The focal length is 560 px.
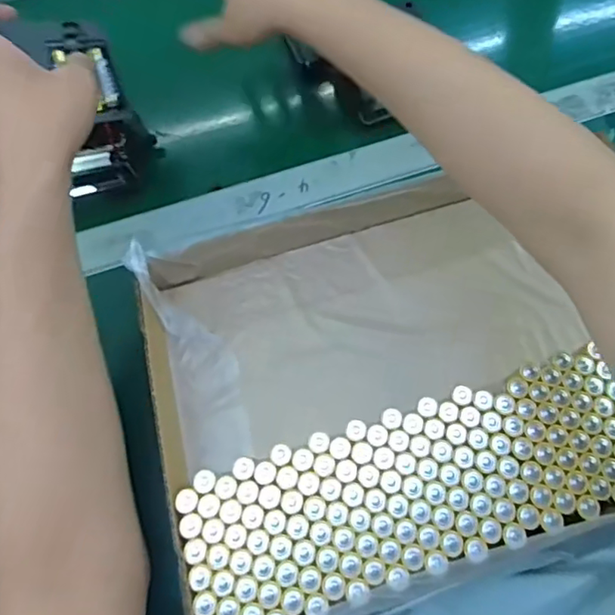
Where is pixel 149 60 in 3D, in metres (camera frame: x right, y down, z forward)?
(-0.165, -0.261, 0.574)

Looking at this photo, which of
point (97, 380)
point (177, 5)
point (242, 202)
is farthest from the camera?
point (177, 5)

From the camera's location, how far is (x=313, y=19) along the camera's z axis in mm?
354

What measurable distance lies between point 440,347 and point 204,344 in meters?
0.180

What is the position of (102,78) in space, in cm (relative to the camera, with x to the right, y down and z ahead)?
(-16.4, -18.6, 44.6)

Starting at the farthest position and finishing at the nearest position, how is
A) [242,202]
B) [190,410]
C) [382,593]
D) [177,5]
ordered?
[177,5]
[242,202]
[190,410]
[382,593]

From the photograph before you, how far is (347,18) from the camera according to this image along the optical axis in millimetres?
343

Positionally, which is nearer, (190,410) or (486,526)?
(486,526)

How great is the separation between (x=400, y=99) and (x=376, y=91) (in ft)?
0.062

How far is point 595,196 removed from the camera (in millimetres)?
273

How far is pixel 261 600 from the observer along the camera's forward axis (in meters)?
0.356

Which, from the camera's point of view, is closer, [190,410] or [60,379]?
[60,379]

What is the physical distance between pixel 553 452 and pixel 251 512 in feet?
0.628

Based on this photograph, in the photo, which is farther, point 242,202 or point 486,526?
point 242,202

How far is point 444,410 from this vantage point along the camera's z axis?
0.371 metres

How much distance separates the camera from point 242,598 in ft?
1.172

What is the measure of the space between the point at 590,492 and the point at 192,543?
0.801 feet

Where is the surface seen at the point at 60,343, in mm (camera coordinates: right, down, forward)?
(-149, 19, 368)

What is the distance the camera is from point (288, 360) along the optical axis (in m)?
0.436

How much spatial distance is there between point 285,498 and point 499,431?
0.141 meters

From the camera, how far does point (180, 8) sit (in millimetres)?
564

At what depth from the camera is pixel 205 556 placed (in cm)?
36.5

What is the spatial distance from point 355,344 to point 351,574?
5.88 inches
